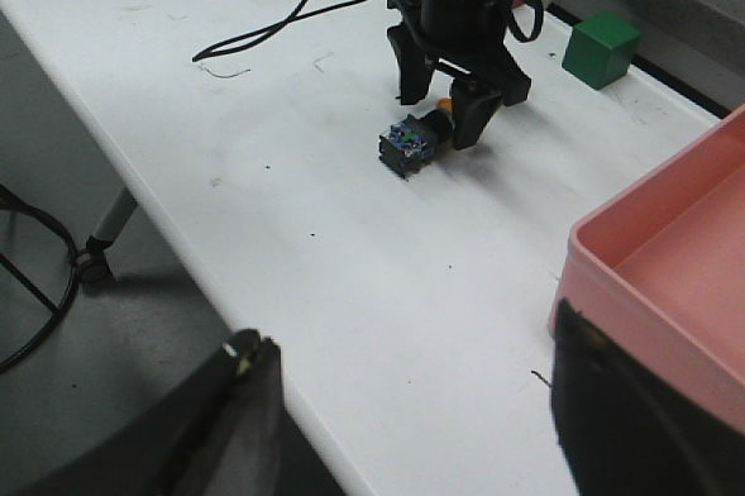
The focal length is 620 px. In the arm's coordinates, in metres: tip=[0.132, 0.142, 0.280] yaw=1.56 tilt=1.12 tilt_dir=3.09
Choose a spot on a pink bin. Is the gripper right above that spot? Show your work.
Pink bin: at (689, 267)
Spot straight below the gripper: below the image
Error right in the image ≈ 0.237 m
Error up in the image ≈ 0.236 m
Image right, in the arm's axes = (cos(yaw), sin(yaw)) = (cos(1.56), sin(1.56)) = (0.011, 1.000)
Image up, in the arm's axes = (-sin(yaw), cos(yaw)) = (-1.000, 0.011)
Move = error right × image right + error up × image up = 0.237 × (0.011, 1.000) + 0.236 × (-1.000, 0.011) = (-0.233, 0.240) m
New position = tip + move = (0.132, 0.142) + (-0.233, 0.240) = (-0.101, 0.382) m
Distance to move = √((-0.233)² + 0.240²) = 0.334 m
Lined up (within 0.02 m)? 0.334 ≥ 0.02, so no
